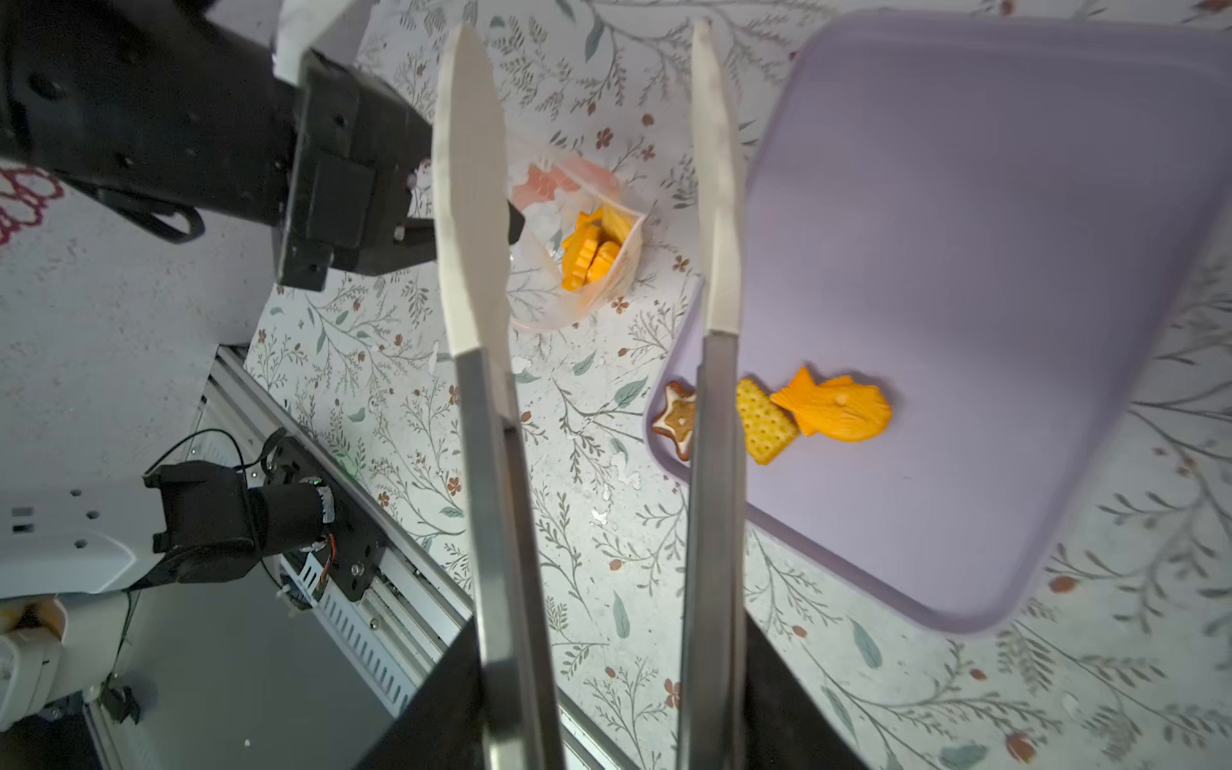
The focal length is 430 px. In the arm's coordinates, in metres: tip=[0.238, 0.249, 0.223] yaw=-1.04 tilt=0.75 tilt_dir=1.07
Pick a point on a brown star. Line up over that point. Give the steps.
Brown star: pixel (675, 418)
Spot straight below the gripper: (614, 622)
Error right in the picture ≈ -0.046 m, after correcting for the viewing angle (in raw pixels, the point is right of the landing spot)
Error up in the picture ≈ 0.057 m
Picture right, in the arm's axes = (cos(yaw), sin(yaw)) = (cos(-1.04), sin(-1.04)) = (0.506, -0.862)
Picture up, in the arm's axes = (-sin(yaw), cos(yaw)) = (0.862, 0.506)
Move = error right × picture right + error up × picture up = -0.046 × (0.506, -0.862) + 0.057 × (0.862, 0.506) = (0.026, 0.068) m
Goal = tip + move = (0.238, 0.249) + (0.026, 0.068) = (0.264, 0.317) m
Distance to move = √(0.026² + 0.068²) = 0.073 m
Lined up to begin with (within 0.02 m)? 0.073 ≥ 0.02, so no
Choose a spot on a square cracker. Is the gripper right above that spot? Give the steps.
Square cracker: pixel (765, 422)
Spot straight below the gripper: (614, 622)
Error right in the picture ≈ 0.012 m
Error up in the picture ≈ 0.053 m
Picture right, in the arm's axes = (cos(yaw), sin(yaw)) = (cos(-1.04), sin(-1.04)) = (0.506, -0.862)
Picture up, in the arm's axes = (-sin(yaw), cos(yaw)) = (0.862, 0.506)
Move = error right × picture right + error up × picture up = 0.012 × (0.506, -0.862) + 0.053 × (0.862, 0.506) = (0.052, 0.016) m
Goal = tip + move = (0.238, 0.249) + (0.052, 0.016) = (0.290, 0.265) m
Distance to move = √(0.052² + 0.016²) = 0.054 m
Lined up (within 0.02 m)? 0.054 ≥ 0.02, so no
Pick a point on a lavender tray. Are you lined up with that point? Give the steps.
Lavender tray: pixel (967, 232)
Spot straight below the gripper: (614, 622)
Error right in the picture ≈ 0.128 m
Error up in the picture ≈ 0.155 m
Picture right, in the arm's axes = (cos(yaw), sin(yaw)) = (cos(-1.04), sin(-1.04)) = (0.506, -0.862)
Picture up, in the arm's axes = (-sin(yaw), cos(yaw)) = (0.862, 0.506)
Move = error right × picture right + error up × picture up = 0.128 × (0.506, -0.862) + 0.155 × (0.862, 0.506) = (0.198, -0.032) m
Goal = tip + move = (0.238, 0.249) + (0.198, -0.032) = (0.436, 0.217) m
Distance to move = √(0.198² + (-0.032)²) = 0.201 m
Lined up (within 0.02 m)? 0.201 ≥ 0.02, so no
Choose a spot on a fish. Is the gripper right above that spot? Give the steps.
Fish: pixel (836, 408)
Spot straight below the gripper: (614, 622)
Error right in the picture ≈ 0.052 m
Error up in the picture ≈ 0.060 m
Picture right, in the arm's axes = (cos(yaw), sin(yaw)) = (cos(-1.04), sin(-1.04)) = (0.506, -0.862)
Picture up, in the arm's axes = (-sin(yaw), cos(yaw)) = (0.862, 0.506)
Move = error right × picture right + error up × picture up = 0.052 × (0.506, -0.862) + 0.060 × (0.862, 0.506) = (0.078, -0.014) m
Goal = tip + move = (0.238, 0.249) + (0.078, -0.014) = (0.316, 0.235) m
Distance to move = √(0.078² + (-0.014)²) = 0.079 m
Lined up (within 0.02 m)? 0.079 ≥ 0.02, so no
